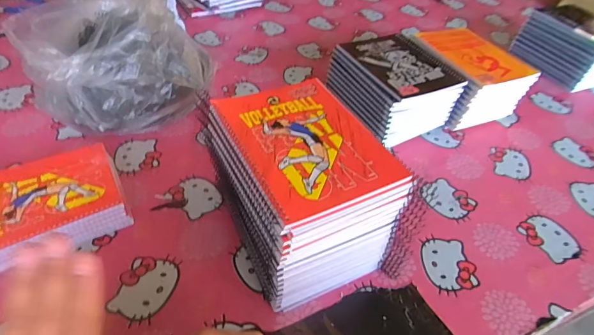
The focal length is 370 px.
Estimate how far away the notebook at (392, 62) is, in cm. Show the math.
Opposite edges: (335, 50), (466, 83)
Physical size: about 25.1 cm
Size in the image = sqrt((466 - 335)^2 + (83 - 50)^2) = 135 px
Depth = focal length * physical size / size in the image = 370 * 25.1 / 135 = 68.8 cm
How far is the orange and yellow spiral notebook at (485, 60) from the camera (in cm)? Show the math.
Opposite edges: (415, 34), (539, 73)
Physical size: about 24.9 cm
Size in the image = sqrt((539 - 415)^2 + (73 - 34)^2) = 130 px
Depth = focal length * physical size / size in the image = 370 * 24.9 / 130 = 70.9 cm
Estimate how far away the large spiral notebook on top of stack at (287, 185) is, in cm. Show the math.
Opposite edges: (211, 102), (410, 175)
Physical size: about 23.5 cm
Size in the image = sqrt((410 - 211)^2 + (175 - 102)^2) = 212 px
Depth = focal length * physical size / size in the image = 370 * 23.5 / 212 = 41.0 cm
